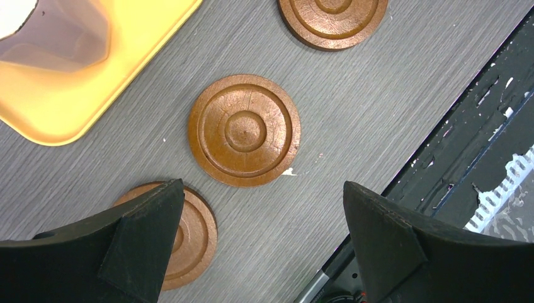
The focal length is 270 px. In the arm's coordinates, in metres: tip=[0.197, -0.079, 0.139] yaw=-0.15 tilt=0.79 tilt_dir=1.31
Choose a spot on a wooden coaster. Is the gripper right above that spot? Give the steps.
Wooden coaster: at (244, 118)
Spot straight below the gripper: (249, 160)
Error right in the picture ~ -0.005 m
Error up in the picture ~ 0.042 m
Picture right, in the arm's axes = (cos(yaw), sin(yaw)) = (cos(-0.15), sin(-0.15)) = (0.989, -0.149)
Picture up, in the arm's axes = (-sin(yaw), cos(yaw)) = (0.149, 0.989)
Move = error right * picture right + error up * picture up = -0.005 * (0.989, -0.149) + 0.042 * (0.149, 0.989) = (0.001, 0.042) m
Goal = tip + move = (0.197, -0.079) + (0.001, 0.042) = (0.198, -0.037) m
Distance to move = sqrt(0.001**2 + 0.042**2) = 0.042 m
Lined up (within 0.02 m)? 0.042 >= 0.02, so no
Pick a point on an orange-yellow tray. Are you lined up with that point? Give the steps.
Orange-yellow tray: at (54, 102)
Spot straight below the gripper: (249, 160)
Error right in the picture ~ -0.178 m
Error up in the picture ~ 0.056 m
Picture right, in the arm's axes = (cos(yaw), sin(yaw)) = (cos(-0.15), sin(-0.15)) = (0.989, -0.149)
Picture up, in the arm's axes = (-sin(yaw), cos(yaw)) = (0.149, 0.989)
Move = error right * picture right + error up * picture up = -0.178 * (0.989, -0.149) + 0.056 * (0.149, 0.989) = (-0.168, 0.082) m
Goal = tip + move = (0.197, -0.079) + (-0.168, 0.082) = (0.029, 0.003) m
Distance to move = sqrt((-0.168)**2 + 0.082**2) = 0.187 m
Lined up (within 0.02 m)? 0.187 >= 0.02, so no
